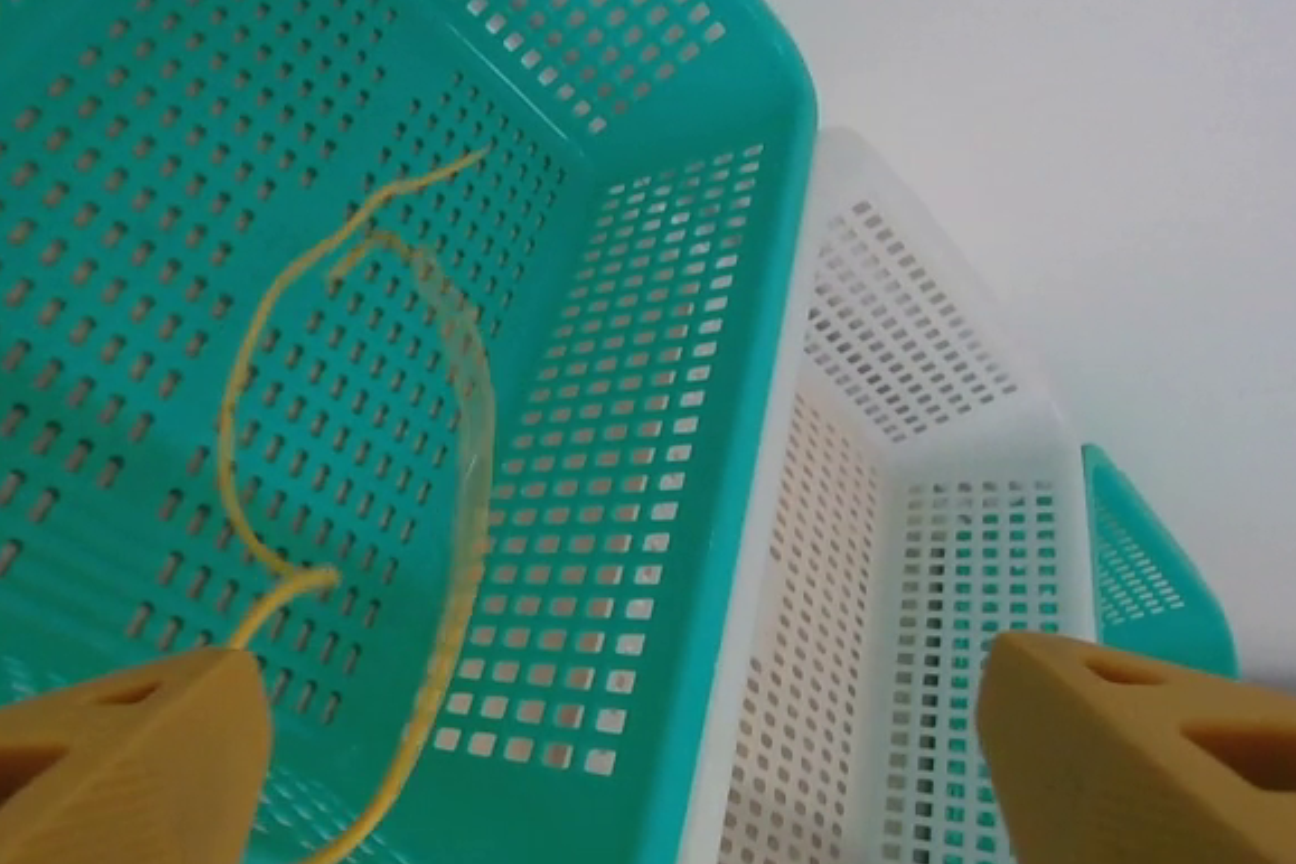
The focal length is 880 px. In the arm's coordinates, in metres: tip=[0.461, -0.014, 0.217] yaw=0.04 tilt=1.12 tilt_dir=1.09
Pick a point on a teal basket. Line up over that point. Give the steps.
Teal basket: at (180, 39)
Spot straight below the gripper: (68, 722)
Offset right in the image ≈ -0.021 m (measured parallel to the ground, though from here the point appears right of the landing spot)
Offset up in the image ≈ 0.206 m
Image right, in the arm's axes = (cos(yaw), sin(yaw)) = (cos(0.04), sin(0.04)) = (0.999, 0.040)
Image up, in the arm's axes = (-sin(yaw), cos(yaw)) = (-0.040, 0.999)
Move = offset right · image right + offset up · image up = -0.021 · (0.999, 0.040) + 0.206 · (-0.040, 0.999) = (-0.029, 0.205) m
Target = tip + move = (0.461, -0.014) + (-0.029, 0.205) = (0.432, 0.191) m
Distance to move = √((-0.029)² + 0.205²) = 0.207 m
Already lined up (within 0.02 m)? 0.207 ≥ 0.02, so no
